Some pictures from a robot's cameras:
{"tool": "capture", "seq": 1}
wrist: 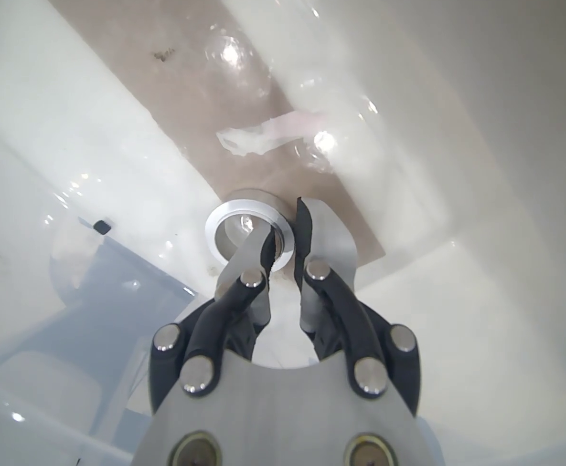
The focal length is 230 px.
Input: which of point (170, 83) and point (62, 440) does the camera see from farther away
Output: Point (62, 440).
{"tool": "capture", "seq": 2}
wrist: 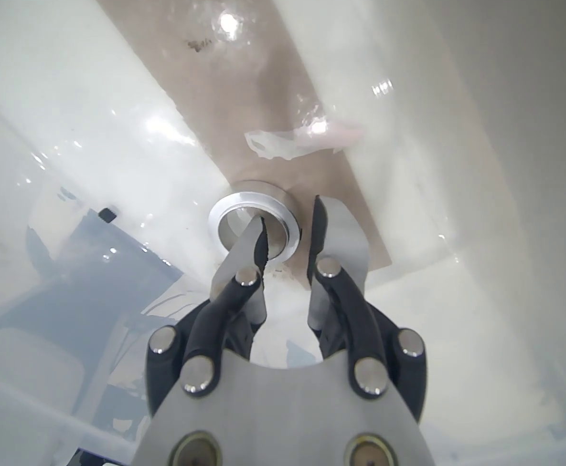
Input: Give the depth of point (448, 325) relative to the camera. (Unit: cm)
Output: 18 cm.
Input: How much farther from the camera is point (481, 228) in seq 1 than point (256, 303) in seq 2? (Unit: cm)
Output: 3 cm.
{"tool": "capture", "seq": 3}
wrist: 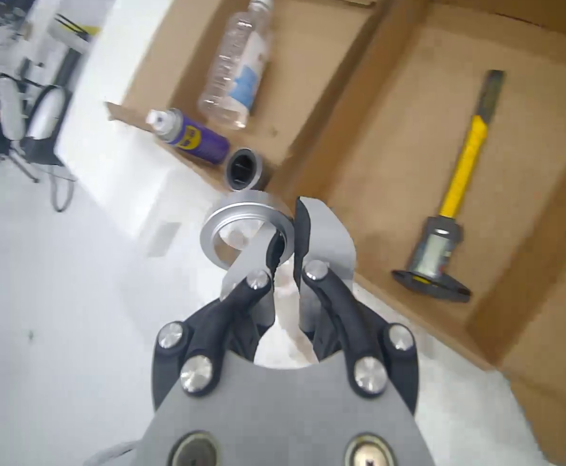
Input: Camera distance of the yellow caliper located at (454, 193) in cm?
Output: 21 cm.
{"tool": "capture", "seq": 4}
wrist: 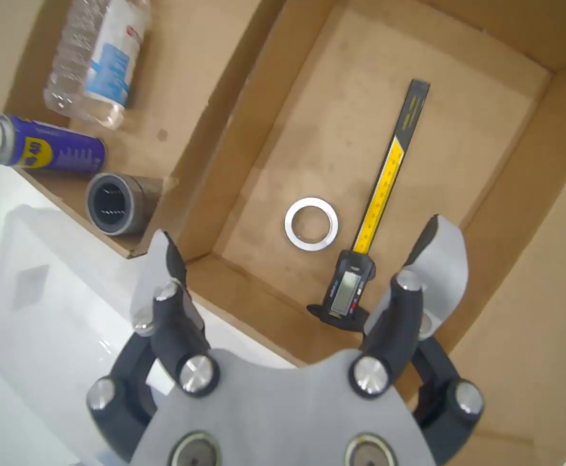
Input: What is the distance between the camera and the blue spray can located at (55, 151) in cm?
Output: 20 cm.
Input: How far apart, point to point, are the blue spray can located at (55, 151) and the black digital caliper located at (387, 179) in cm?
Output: 31 cm.
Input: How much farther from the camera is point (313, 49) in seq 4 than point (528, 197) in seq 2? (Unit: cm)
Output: 9 cm.
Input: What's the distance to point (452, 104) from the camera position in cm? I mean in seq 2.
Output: 9 cm.
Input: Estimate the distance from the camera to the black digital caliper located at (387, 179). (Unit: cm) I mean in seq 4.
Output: 20 cm.
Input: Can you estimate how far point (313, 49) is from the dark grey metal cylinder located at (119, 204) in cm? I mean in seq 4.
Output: 22 cm.
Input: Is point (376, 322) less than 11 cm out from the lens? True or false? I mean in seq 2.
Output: True.
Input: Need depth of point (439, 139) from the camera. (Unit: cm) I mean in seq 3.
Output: 22 cm.
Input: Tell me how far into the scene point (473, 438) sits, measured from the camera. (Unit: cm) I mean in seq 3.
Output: 21 cm.
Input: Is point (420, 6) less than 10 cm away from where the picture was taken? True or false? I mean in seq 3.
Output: False.
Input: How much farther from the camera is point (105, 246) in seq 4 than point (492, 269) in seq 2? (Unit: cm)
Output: 14 cm.
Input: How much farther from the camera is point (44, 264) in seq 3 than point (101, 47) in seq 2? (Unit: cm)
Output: 201 cm.
